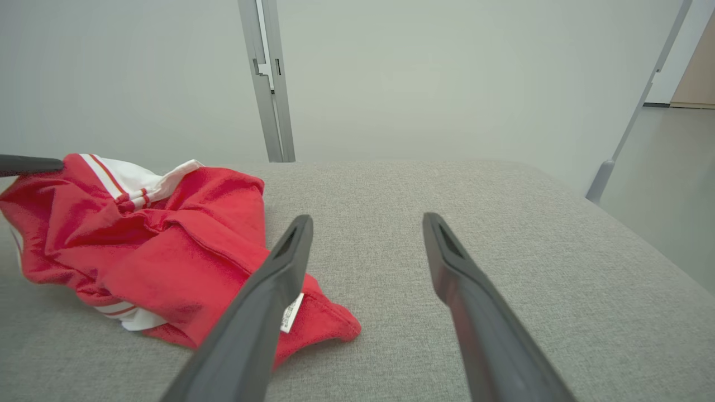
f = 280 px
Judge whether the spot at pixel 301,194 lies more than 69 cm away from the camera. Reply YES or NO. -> NO
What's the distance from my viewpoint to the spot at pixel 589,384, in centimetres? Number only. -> 17.8
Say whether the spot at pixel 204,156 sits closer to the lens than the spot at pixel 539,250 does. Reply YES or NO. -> NO
